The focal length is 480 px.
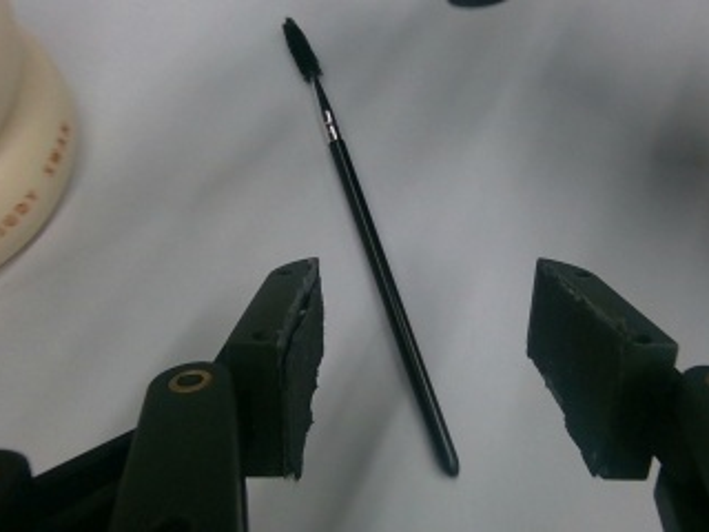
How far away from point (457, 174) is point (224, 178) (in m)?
0.082

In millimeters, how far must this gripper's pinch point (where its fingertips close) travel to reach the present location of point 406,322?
41

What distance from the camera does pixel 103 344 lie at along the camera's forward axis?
0.469ft

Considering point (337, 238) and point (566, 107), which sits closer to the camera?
point (337, 238)

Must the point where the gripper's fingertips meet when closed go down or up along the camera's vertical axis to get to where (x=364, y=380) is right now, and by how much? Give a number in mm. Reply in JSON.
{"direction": "down", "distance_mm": 27}

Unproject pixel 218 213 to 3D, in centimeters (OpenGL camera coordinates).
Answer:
(-4.4, 1.7, -16.0)

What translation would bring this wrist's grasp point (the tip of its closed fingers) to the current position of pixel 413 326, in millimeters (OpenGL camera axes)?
(2, -12, -42)

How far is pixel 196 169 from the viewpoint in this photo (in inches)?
6.47

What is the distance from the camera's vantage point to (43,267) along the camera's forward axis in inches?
5.84

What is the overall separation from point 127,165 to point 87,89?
3.3cm

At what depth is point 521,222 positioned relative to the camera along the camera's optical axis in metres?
0.171

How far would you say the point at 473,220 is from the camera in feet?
0.556

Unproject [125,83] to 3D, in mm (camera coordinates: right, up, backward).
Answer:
(-80, 64, -172)

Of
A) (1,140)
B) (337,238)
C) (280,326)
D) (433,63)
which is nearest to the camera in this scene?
(280,326)

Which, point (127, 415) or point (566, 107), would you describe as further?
point (566, 107)

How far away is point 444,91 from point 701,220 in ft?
0.374

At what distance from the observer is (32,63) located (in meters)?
0.137

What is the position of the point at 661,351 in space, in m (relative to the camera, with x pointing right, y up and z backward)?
(0.044, -0.012, -0.067)

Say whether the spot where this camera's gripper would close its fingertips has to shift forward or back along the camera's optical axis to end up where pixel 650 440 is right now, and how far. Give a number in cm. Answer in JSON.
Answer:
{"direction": "back", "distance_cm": 4.3}

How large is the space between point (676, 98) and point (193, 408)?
232mm

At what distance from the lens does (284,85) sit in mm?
179

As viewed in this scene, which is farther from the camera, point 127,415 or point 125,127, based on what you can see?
point 125,127

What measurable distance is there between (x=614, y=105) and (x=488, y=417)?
0.142 metres

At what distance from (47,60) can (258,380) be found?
0.132 metres

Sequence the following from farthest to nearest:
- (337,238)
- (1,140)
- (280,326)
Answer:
1. (337,238)
2. (1,140)
3. (280,326)

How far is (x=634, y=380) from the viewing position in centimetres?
6.8

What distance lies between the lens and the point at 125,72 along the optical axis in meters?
0.174
